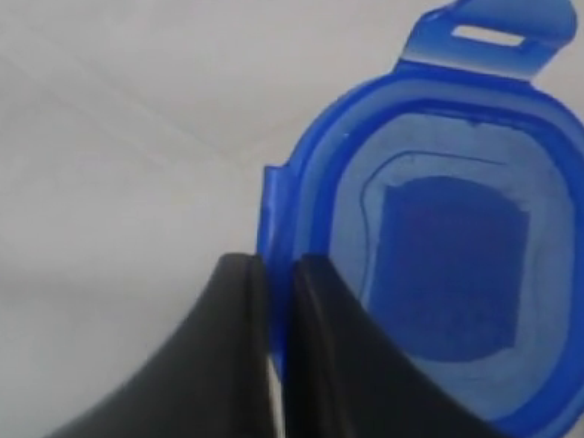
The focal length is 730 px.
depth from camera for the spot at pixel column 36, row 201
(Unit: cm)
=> 52.3 cm
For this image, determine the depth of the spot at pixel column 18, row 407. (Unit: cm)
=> 55.3 cm
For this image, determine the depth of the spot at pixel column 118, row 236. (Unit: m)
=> 0.529 m
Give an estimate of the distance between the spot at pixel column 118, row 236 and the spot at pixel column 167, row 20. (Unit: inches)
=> 6.2 in
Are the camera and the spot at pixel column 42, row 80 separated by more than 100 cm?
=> no
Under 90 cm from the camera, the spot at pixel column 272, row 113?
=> yes
